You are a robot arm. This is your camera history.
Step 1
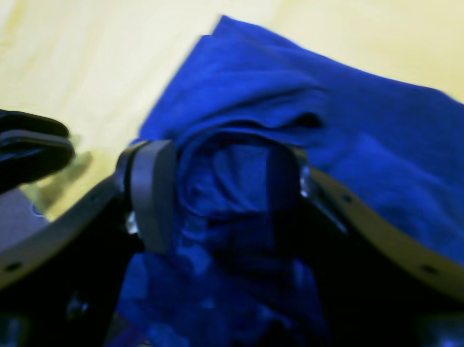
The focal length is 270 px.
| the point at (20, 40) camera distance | 22.3 cm |
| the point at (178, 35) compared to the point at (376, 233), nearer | The point at (376, 233) |
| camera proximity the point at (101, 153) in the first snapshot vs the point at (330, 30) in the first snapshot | The point at (330, 30) in the first snapshot |
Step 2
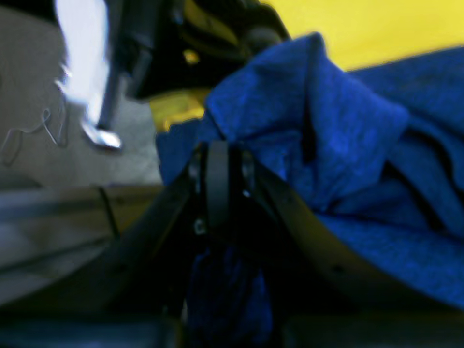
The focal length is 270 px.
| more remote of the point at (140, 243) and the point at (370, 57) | The point at (370, 57) |
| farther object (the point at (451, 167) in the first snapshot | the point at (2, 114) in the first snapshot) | The point at (2, 114) in the first snapshot |
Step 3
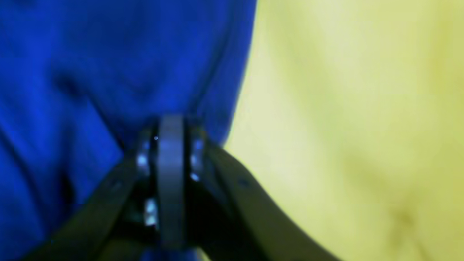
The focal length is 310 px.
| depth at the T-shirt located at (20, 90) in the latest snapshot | 15.4 cm |
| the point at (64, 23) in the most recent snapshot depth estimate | 15.3 cm |
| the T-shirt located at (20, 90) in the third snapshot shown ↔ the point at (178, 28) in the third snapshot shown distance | 8.9 cm |
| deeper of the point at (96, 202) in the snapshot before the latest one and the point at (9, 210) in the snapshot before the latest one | The point at (96, 202) in the snapshot before the latest one |
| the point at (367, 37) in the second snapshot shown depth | 14.6 cm |
